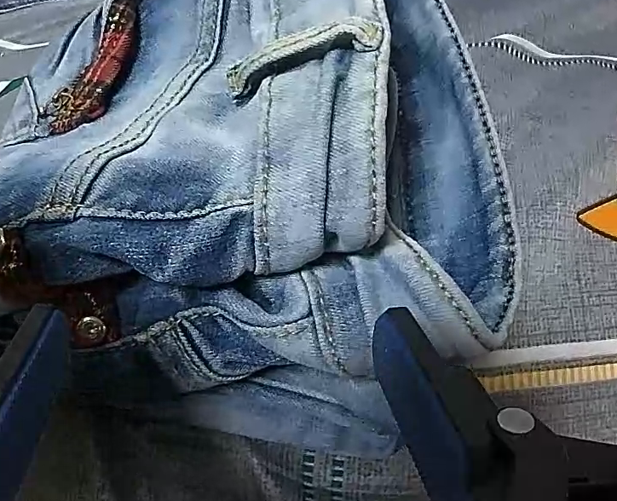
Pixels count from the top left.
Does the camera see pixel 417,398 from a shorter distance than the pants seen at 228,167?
yes
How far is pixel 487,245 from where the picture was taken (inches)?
7.2
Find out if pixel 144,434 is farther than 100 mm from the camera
yes
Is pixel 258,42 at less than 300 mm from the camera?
yes
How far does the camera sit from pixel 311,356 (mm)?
160
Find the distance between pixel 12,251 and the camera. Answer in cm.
16.8
